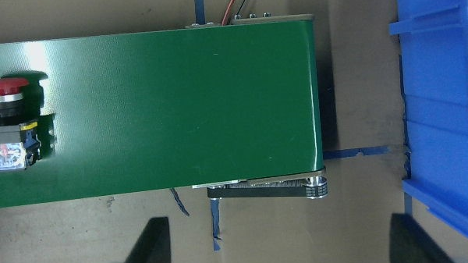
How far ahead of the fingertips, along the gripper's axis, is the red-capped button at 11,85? about 16.0 cm
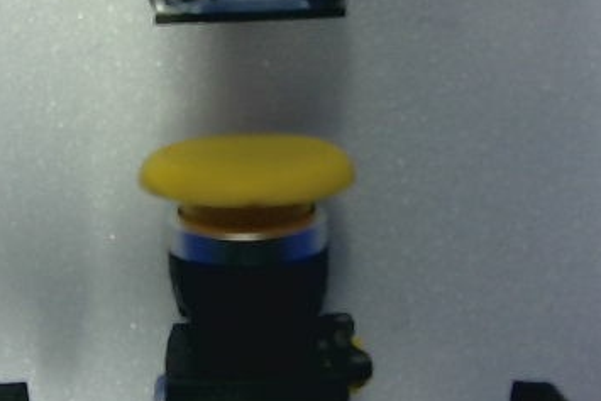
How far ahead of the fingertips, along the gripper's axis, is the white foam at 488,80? about 0.8 cm
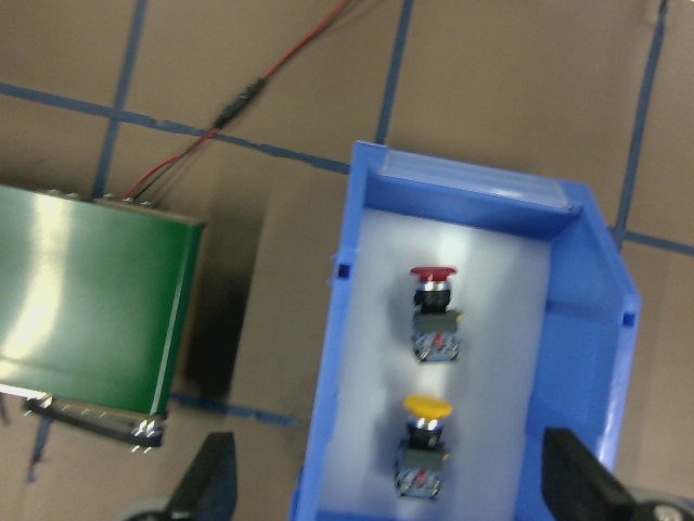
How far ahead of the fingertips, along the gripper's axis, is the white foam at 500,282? about 27.9 cm
